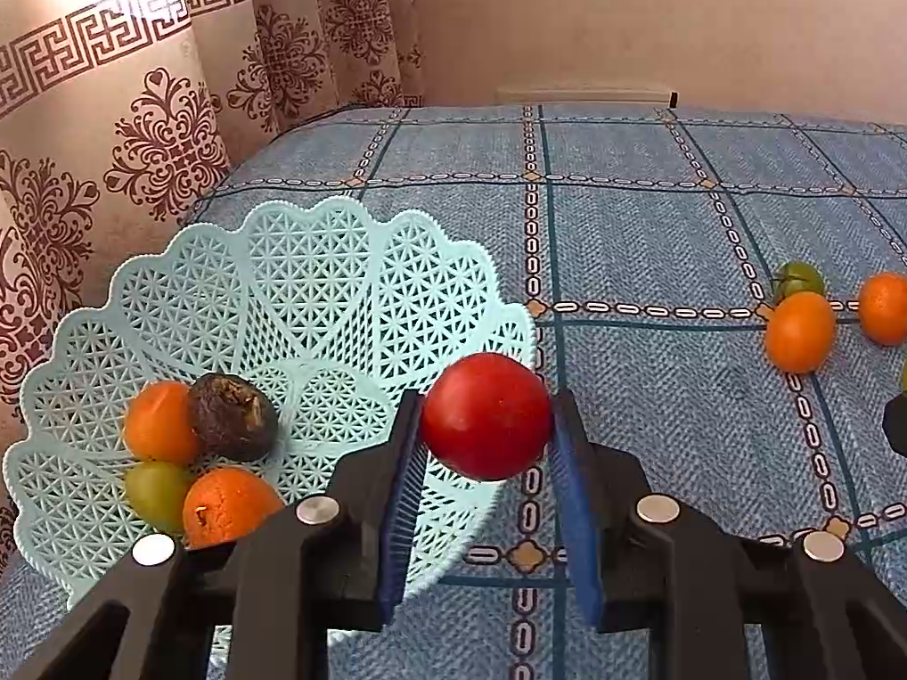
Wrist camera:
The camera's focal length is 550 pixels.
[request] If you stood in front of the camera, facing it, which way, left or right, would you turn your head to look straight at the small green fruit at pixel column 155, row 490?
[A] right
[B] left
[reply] [A]
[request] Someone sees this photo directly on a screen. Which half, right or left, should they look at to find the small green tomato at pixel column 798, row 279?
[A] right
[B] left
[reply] [A]
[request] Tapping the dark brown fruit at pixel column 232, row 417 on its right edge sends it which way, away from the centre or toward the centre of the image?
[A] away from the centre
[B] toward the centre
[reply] [A]
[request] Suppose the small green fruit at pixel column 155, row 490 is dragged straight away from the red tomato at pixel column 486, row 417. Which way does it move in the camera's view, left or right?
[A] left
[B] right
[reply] [A]
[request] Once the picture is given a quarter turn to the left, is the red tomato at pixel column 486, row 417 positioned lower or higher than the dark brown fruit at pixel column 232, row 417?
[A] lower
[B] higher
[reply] [B]
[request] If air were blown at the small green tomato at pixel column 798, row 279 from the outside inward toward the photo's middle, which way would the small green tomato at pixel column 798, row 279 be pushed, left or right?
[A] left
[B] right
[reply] [A]
